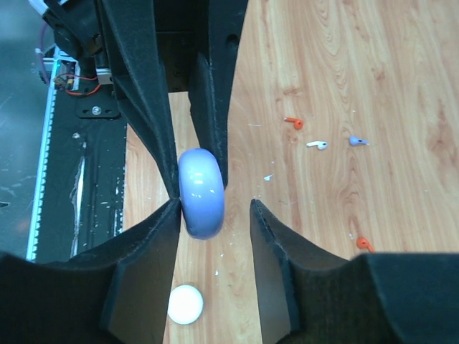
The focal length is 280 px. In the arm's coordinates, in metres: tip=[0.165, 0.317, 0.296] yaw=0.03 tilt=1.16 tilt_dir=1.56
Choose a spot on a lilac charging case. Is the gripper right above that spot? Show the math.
Lilac charging case: at (199, 175)
Going straight down, the gripper lands at: (215, 206)
Error right in the image ≈ -0.009 m
Error up in the image ≈ 0.012 m
Image right, in the arm's axes = (cos(yaw), sin(yaw)) = (cos(0.03), sin(0.03)) = (1.000, 0.030)
Image up, in the arm's axes = (-sin(yaw), cos(yaw)) = (-0.030, 1.000)
Move = error right × image right + error up × image up = -0.009 × (1.000, 0.030) + 0.012 × (-0.030, 1.000) = (-0.009, 0.012) m
Goal = tip + move = (0.165, 0.317) + (-0.009, 0.012) = (0.156, 0.329) m
Length of the move = √((-0.009)² + 0.012²) = 0.015 m
Lined up (within 0.02 m)? 0.015 < 0.02, so yes
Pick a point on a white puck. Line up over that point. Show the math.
White puck: at (185, 300)
Going straight down, the gripper lands at: (215, 206)
Error right in the image ≈ -0.022 m
Error up in the image ≈ -0.086 m
Image right, in the arm's axes = (cos(yaw), sin(yaw)) = (cos(0.03), sin(0.03)) = (1.000, 0.030)
Image up, in the arm's axes = (-sin(yaw), cos(yaw)) = (-0.030, 1.000)
Move = error right × image right + error up × image up = -0.022 × (1.000, 0.030) + (-0.086) × (-0.030, 1.000) = (-0.019, -0.087) m
Goal = tip + move = (0.165, 0.317) + (-0.019, -0.087) = (0.146, 0.230) m
Length of the move = √((-0.019)² + (-0.087)²) = 0.089 m
Lined up before the move (within 0.02 m)? 0.089 ≥ 0.02, so no
